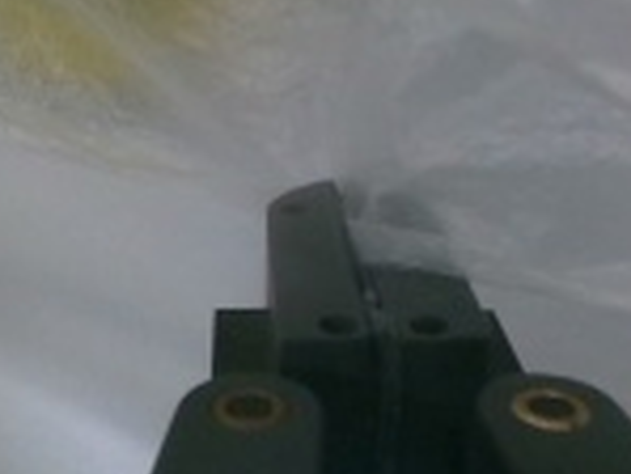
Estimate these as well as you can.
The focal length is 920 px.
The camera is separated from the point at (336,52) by 167 mm.
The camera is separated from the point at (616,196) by 152 mm.
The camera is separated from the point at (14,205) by 183 mm.
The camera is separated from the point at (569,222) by 156 mm.
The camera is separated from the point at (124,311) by 169 mm.
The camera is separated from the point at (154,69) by 178 mm.
